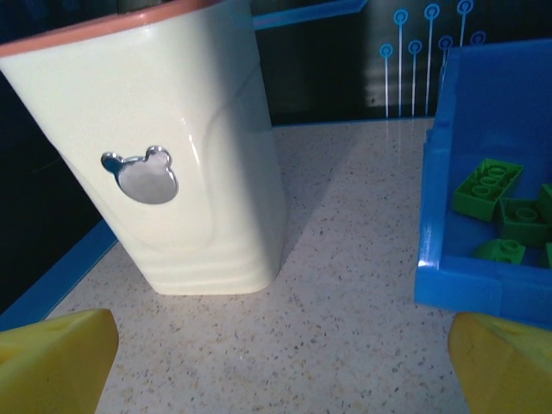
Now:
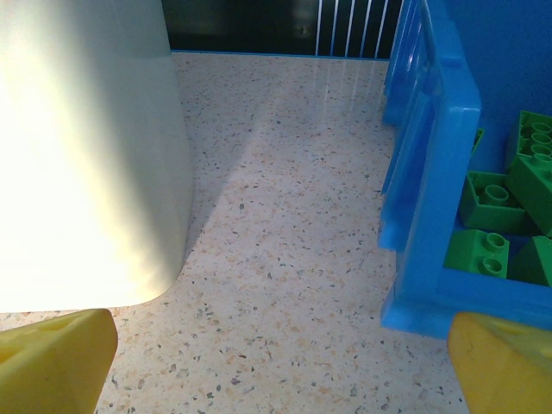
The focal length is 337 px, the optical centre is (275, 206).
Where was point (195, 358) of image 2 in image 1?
[286, 326]
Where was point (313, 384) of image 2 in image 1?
[368, 346]
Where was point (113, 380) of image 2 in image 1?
[235, 335]
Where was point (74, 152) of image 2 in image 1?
[226, 188]
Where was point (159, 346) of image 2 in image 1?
[263, 318]
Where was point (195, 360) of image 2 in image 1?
[286, 327]
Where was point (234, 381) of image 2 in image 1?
[312, 341]
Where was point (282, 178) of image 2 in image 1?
[352, 212]
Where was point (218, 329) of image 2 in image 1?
[302, 310]
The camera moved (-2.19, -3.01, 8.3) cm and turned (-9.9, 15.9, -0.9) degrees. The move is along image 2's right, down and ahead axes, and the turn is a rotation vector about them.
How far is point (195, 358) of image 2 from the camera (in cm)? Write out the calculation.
In image 1: (286, 326)
Lens distortion: small
Corrected for the turn = (286, 326) rotated by (9.9, -15.9, 0.9) degrees = (191, 265)
Parallax in y = 265 - 358 = -93 px
Pixels from centre = 265 - 206 = 59 px
Depth = (focal length * move down - pixels from centre * move ahead) / parallax = (337 * (-3.01) - 59 * 8.3) / (-93) = (-1014.37 - 489.7) / (-93) = -1504.07 / (-93) = 16.2 cm
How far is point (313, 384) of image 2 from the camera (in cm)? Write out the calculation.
In image 1: (368, 346)
Lens distortion: small
Corrected for the turn = (368, 346) rotated by (9.9, -15.9, 0.9) degrees = (268, 279)
Parallax in y = 279 - 384 = -105 px
Pixels from centre = 279 - 206 = 73 px
Depth = (focal length * move down - pixels from centre * move ahead) / parallax = (337 * (-3.01) - 73 * 8.3) / (-105) = (-1014.37 - 605.9) / (-105) = -1620.27 / (-105) = 15.4 cm
